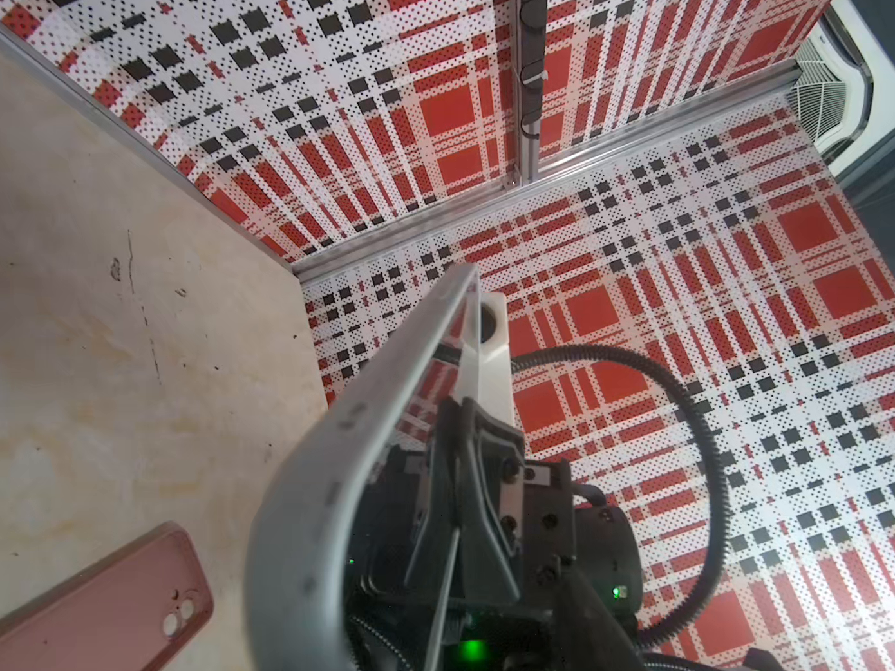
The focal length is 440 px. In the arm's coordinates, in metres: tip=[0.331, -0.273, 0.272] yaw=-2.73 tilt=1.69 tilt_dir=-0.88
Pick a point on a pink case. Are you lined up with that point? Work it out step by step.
Pink case: at (58, 666)
Spot straight below the gripper: left of the image
Gap right in the image ≈ 0.038 m
Gap up in the image ≈ 0.131 m
Image right, in the arm's axes = (cos(yaw), sin(yaw)) = (cos(-2.73), sin(-2.73)) = (-0.916, -0.400)
Image up, in the arm's axes = (-sin(yaw), cos(yaw)) = (0.400, -0.916)
Move = gap right × image right + gap up × image up = 0.038 × (-0.916, -0.400) + 0.131 × (0.400, -0.916) = (0.018, -0.135) m
Target = tip + move = (0.331, -0.273) + (0.018, -0.135) = (0.349, -0.408) m
Length of the move = √(0.018² + (-0.135)²) = 0.136 m
Lined up (within 0.02 m)? 0.136 ≥ 0.02, so no
